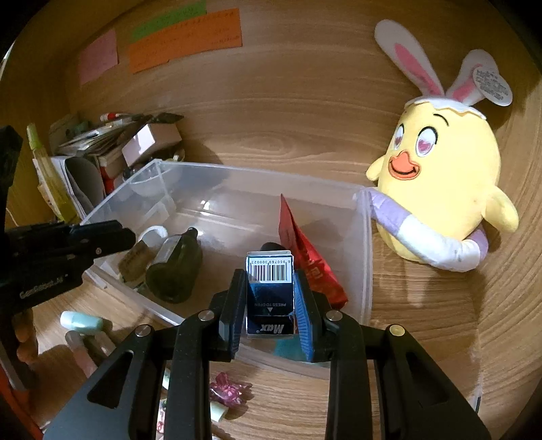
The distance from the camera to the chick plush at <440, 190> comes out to 12cm.
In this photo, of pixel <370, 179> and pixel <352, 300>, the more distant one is pixel <370, 179>.
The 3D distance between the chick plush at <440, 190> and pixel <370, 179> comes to 15cm.
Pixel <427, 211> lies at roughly 13cm from the camera.
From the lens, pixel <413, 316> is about 15cm away.
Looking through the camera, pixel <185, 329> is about 7cm away.
